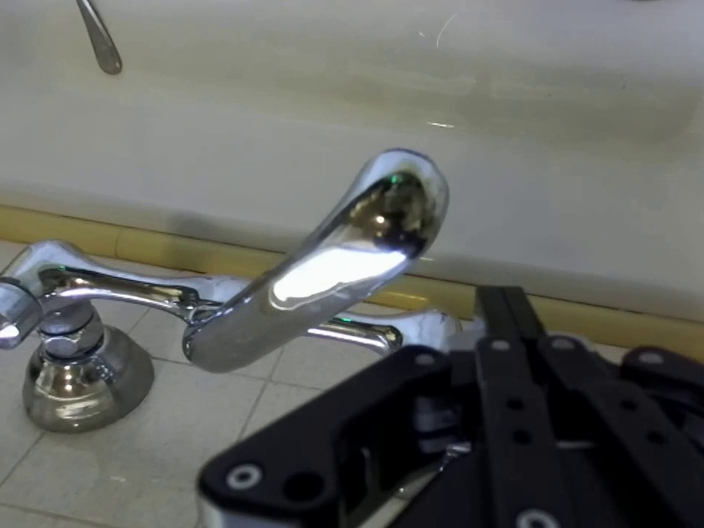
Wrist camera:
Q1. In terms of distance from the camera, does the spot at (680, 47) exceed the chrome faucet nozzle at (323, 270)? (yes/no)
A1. Yes.

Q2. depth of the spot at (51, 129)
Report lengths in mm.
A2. 532 millimeters.

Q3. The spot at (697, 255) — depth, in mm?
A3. 399 millimeters.

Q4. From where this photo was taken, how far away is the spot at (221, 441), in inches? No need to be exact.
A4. 13 inches.

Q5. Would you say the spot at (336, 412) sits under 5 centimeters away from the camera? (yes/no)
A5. No.

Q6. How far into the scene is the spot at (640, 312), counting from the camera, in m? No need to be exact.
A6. 0.40 meters.

